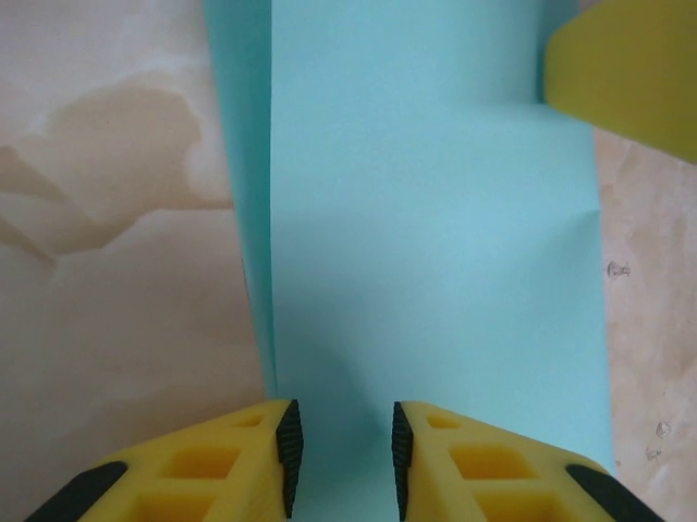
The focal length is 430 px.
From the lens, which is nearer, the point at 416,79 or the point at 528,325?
the point at 416,79

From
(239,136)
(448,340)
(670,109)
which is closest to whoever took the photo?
(670,109)

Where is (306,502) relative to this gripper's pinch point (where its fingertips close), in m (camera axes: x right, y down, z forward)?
(-0.009, 0.020, 0.004)

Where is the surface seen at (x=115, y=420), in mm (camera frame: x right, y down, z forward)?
(-42, 29, 79)

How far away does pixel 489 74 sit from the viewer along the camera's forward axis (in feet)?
0.398

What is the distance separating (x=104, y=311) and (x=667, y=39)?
106mm

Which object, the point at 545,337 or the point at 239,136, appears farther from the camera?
the point at 545,337

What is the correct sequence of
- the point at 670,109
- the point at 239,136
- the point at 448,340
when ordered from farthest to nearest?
the point at 448,340
the point at 239,136
the point at 670,109

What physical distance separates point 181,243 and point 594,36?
86 mm

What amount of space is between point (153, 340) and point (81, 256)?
0.066 ft

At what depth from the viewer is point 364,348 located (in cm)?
10.3

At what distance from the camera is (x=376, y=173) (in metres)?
0.104

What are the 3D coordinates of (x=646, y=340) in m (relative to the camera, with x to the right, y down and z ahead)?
(0.118, 0.029, 0.163)

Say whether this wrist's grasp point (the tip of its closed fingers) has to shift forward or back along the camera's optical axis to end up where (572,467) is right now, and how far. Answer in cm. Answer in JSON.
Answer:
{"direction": "back", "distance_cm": 3.0}

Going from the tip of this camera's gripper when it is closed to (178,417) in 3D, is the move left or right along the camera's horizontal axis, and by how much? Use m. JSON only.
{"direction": "left", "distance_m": 0.033}

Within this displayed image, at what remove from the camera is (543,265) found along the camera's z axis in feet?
0.441

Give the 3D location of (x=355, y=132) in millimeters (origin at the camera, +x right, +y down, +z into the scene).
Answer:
(3, -31, 101)

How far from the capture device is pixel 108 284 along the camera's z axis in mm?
79

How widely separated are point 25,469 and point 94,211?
4.6 centimetres

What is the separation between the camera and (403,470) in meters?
0.088

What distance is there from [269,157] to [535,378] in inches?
4.10

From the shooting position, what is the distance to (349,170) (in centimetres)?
10.0

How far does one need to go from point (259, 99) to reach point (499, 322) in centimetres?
8.9

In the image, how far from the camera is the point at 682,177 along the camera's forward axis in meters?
0.176

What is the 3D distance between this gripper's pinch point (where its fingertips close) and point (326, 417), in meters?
0.008

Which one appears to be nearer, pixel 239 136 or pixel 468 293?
pixel 239 136

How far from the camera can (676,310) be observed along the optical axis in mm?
174
